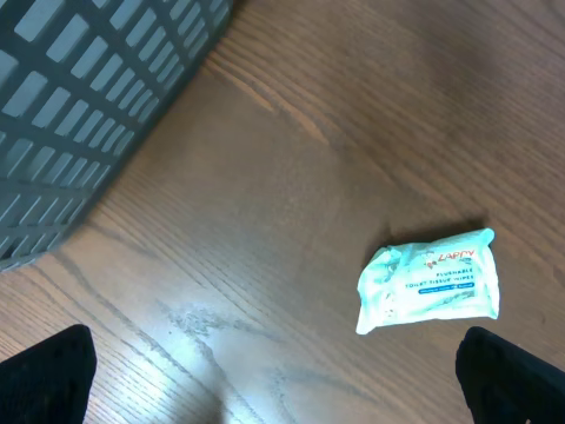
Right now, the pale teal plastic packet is 11in from the gripper tips.
